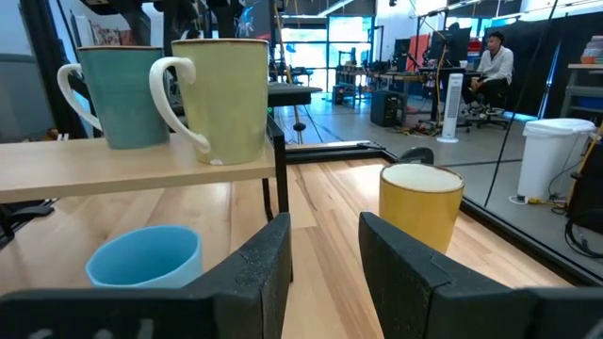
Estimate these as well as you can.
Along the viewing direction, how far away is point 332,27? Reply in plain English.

The estimated depth of point 332,27 from the camera is 4.37 m.

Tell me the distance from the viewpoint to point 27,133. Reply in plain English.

Point 27,133 sits 1.29 m from the camera.

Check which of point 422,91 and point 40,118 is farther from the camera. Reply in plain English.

Of point 422,91 and point 40,118, the one sitting further away is point 422,91.

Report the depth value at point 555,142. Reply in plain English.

In camera coordinates, point 555,142 has a depth of 2.24 m.

